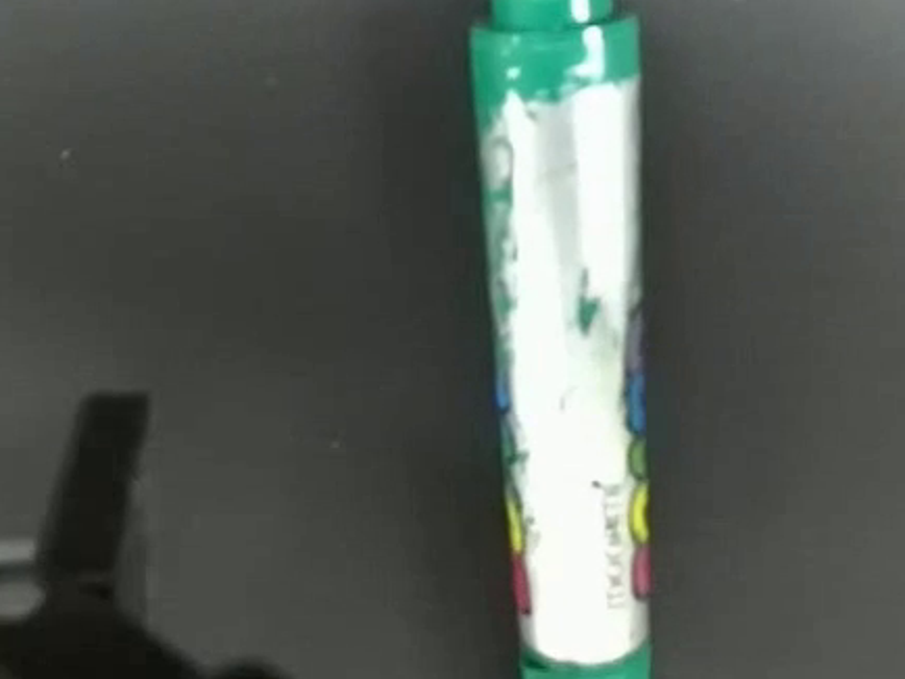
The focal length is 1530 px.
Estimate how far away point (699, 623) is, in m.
0.215
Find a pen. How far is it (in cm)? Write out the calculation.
Location: (572, 367)
Endpoints: (496, 380), (642, 377)
Span in pixels = sqrt((642 - 496)**2 + (380 - 377)**2) = 146 px
True span ~ 1.8 cm
Distance = focal length * true span / span in pixels = 1530 * 1.8 / 146 = 18.9 cm
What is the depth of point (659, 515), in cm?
21.1
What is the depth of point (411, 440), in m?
0.208
